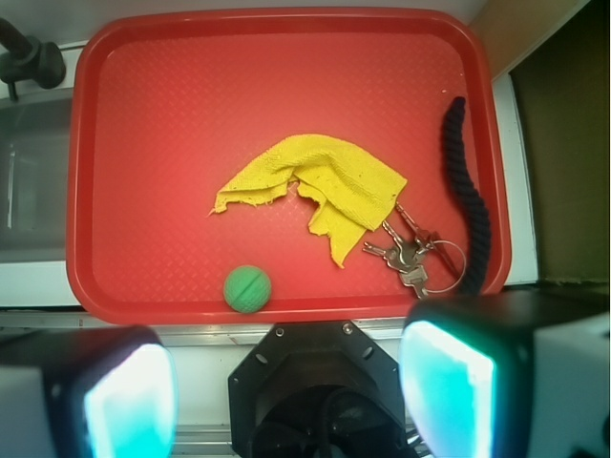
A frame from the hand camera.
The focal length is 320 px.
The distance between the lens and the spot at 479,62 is 30.6 cm.
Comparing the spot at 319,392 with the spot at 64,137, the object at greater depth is the spot at 64,137.
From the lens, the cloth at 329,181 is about 29.9 cm away.
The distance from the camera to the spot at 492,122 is 30.0 cm.
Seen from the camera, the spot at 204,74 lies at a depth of 31.4 cm.
